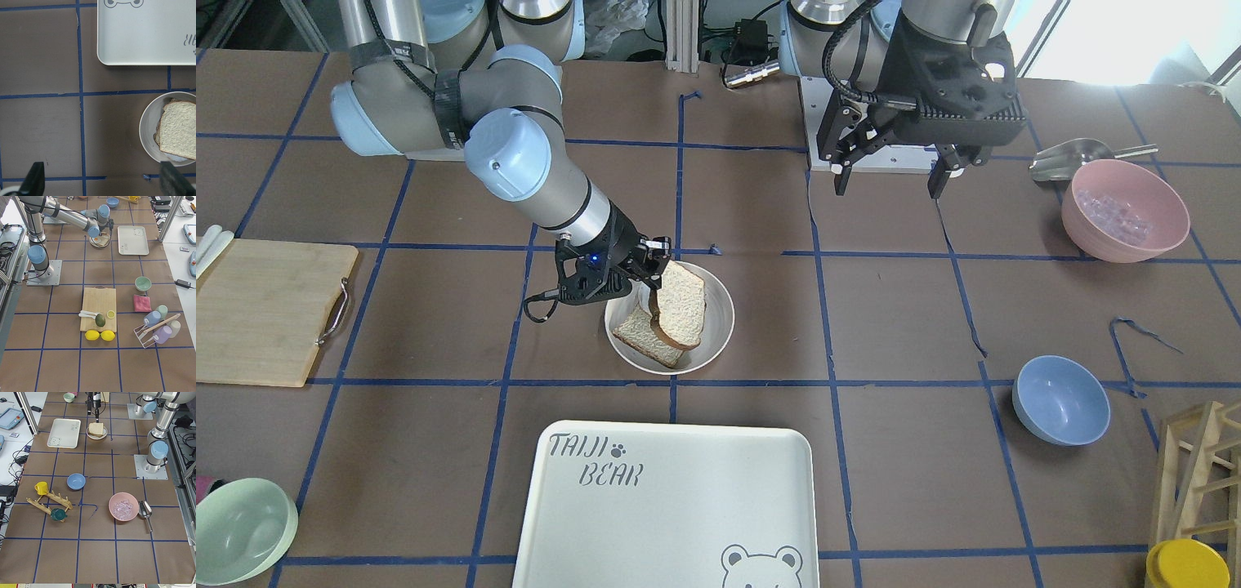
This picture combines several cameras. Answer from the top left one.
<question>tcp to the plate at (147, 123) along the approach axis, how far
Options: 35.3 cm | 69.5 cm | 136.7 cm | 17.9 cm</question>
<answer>35.3 cm</answer>
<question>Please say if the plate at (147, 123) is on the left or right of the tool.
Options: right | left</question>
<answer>right</answer>
